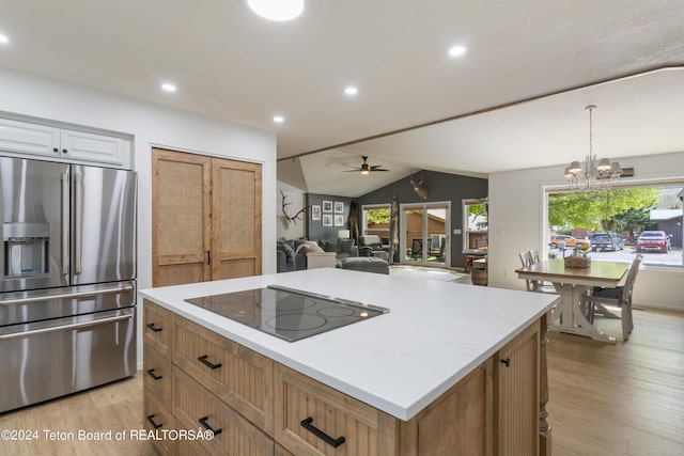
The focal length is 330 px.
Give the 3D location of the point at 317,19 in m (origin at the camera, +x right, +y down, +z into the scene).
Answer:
(-0.13, -1.16, 1.83)

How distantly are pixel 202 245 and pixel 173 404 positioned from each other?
80.3 inches

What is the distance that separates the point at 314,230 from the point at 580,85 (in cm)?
851

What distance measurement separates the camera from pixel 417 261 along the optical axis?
410 inches

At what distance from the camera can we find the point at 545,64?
92.3 inches

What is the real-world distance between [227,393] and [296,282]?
98cm

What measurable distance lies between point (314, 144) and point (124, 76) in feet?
8.26

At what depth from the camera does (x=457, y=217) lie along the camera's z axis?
9352 millimetres

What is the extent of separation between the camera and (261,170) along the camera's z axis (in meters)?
3.92

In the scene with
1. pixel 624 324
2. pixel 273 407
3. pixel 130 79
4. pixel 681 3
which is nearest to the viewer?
pixel 273 407

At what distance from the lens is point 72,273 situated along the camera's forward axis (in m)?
2.49

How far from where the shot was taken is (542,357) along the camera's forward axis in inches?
64.0

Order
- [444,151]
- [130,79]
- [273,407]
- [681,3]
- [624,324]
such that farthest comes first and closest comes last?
1. [444,151]
2. [624,324]
3. [130,79]
4. [681,3]
5. [273,407]

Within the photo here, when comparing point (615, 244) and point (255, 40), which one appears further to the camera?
point (615, 244)

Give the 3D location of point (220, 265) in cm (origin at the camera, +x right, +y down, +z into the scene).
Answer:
(-130, 40, 353)

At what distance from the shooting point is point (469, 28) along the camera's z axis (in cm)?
191

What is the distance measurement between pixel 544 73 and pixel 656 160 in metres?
4.44

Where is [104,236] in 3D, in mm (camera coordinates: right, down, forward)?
(-1893, 68, 2631)

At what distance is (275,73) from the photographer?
97.6 inches

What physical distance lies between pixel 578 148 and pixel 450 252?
478 centimetres

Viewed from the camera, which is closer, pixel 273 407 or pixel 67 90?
pixel 273 407

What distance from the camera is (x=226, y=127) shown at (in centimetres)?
359

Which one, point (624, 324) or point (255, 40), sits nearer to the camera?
point (255, 40)
